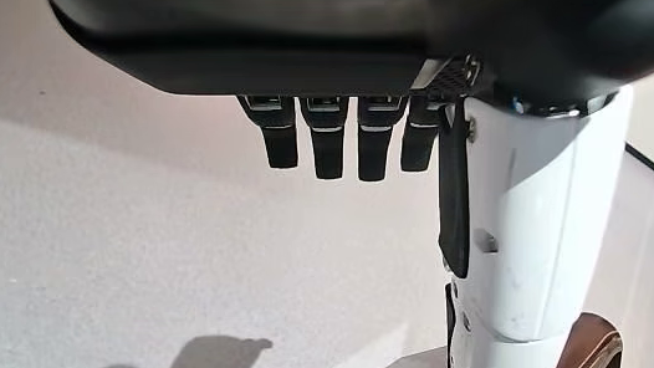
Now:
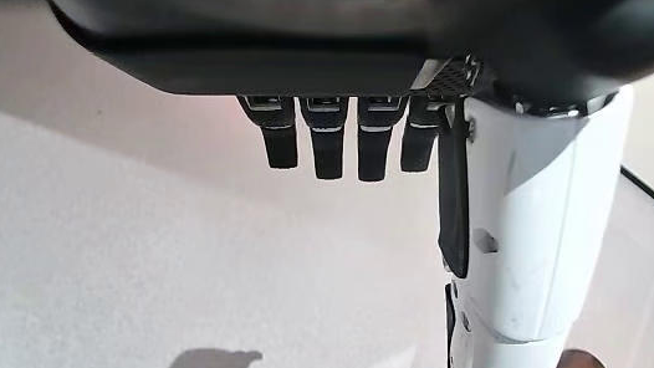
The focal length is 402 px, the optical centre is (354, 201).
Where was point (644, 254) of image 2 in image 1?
[630, 213]
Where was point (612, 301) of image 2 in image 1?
[603, 262]
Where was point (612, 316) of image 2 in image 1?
[604, 277]
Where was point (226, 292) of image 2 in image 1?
[198, 282]
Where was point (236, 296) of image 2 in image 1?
[210, 285]
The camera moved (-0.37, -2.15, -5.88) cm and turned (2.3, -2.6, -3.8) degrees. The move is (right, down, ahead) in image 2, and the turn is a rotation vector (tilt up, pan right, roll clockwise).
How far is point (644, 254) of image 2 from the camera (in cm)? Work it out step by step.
Same point in image 1: (630, 213)
Lens distortion: small
With the camera's turn undone = (630, 213) rotated by (-2.3, 2.6, 3.8) degrees = (657, 249)
Parallax in x = 657 - 644 = 13 px
Pixels from centre = 657 - 354 = 303 px
Depth = (focal length · move right - pixels from centre · move ahead) / parallax = (402 · (-0.37) - 303 · (-5.88)) / 13 = (-148.74 - (-1781.64)) / 13 = 1632.9 / 13 = 125.6 cm
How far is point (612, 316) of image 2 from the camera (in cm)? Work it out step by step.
Same point in image 1: (604, 277)
Lens distortion: small
With the camera's turn undone = (604, 277) rotated by (-2.3, 2.6, 3.8) degrees = (626, 314)
Parallax in x = 626 - 612 = 14 px
Pixels from centre = 626 - 354 = 272 px
Depth = (focal length · move right - pixels from centre · move ahead) / parallax = (402 · (-0.37) - 272 · (-5.88)) / 14 = (-148.74 - (-1599.36)) / 14 = 1450.62 / 14 = 103.6 cm
